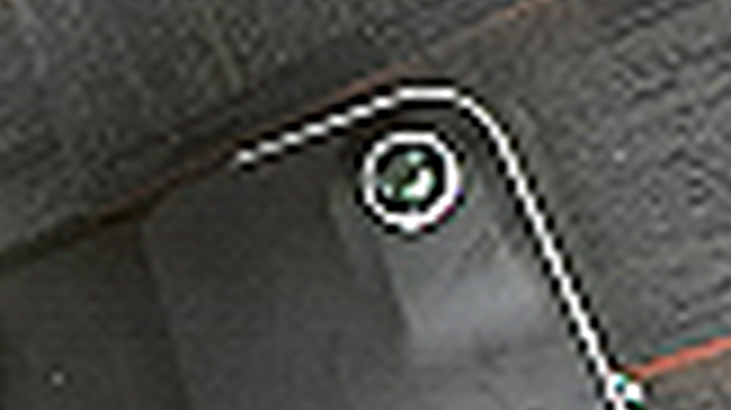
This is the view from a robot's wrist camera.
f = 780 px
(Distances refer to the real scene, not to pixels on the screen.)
Q: distance between pixel <352, 147> and pixel <557, 236>? Reply in plain English.
The straight-line distance between pixel <352, 147> and pixel <557, 236> is 31.1 cm.
Let me know the depth of pixel <129, 236>. Reply in plain English.
Relative to the camera, pixel <129, 236> sits at a depth of 55.0 cm.
In this picture, how far from the camera is pixel <84, 173>? Reply in plain English.
The range from the camera to pixel <84, 173> is 80.5 cm.
Which one's nearer, pixel <13, 316> or pixel <681, 173>? Reply in plain English.
The nearer to the camera, of pixel <13, 316> and pixel <681, 173>, is pixel <13, 316>.
So which is further, pixel <289, 4> or pixel <352, 147>? Reply in plain English.
Between pixel <289, 4> and pixel <352, 147>, the greater distance from the camera belongs to pixel <289, 4>.
How far does pixel <557, 236> lie from the point of view of this shot? Reply in plain English.
The z-distance from the camera to pixel <557, 236> is 72.1 cm.
